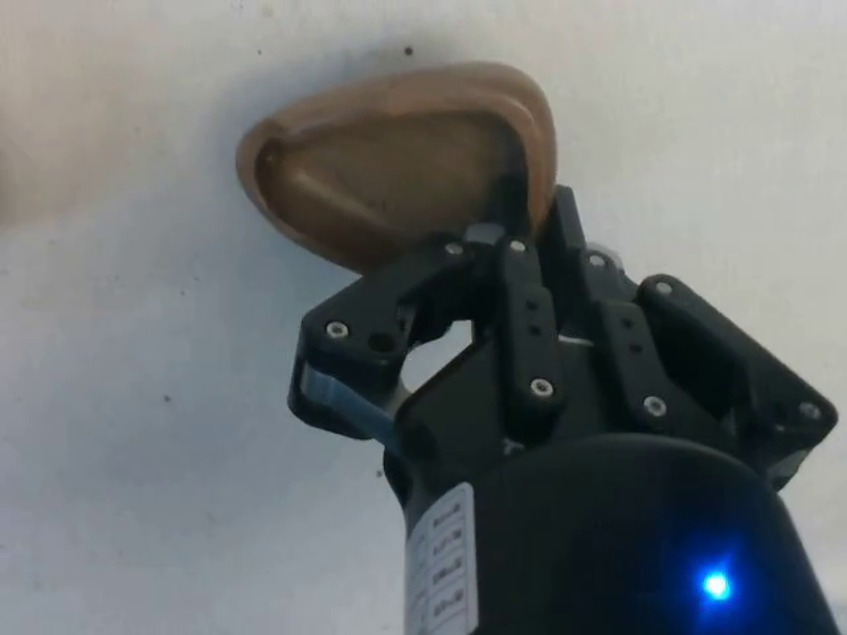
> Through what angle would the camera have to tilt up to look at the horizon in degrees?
49 degrees
